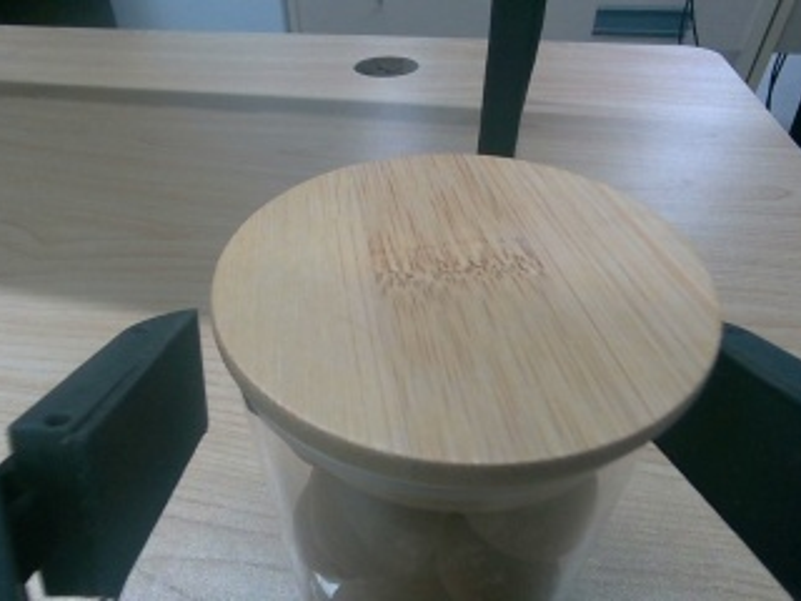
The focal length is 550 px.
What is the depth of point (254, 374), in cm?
6.4
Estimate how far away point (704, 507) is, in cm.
13.5
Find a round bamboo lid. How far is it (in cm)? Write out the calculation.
Pixel: (469, 314)
Edge pixels: (214, 320), (719, 320)
Size in pixels = 719 - 214 = 505 px
True size ≈ 6.1 cm
Distance from the camera = focal length · true size / size in pixels = 550 · 6.1 / 505 = 6.6 cm
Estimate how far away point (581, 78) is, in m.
0.391
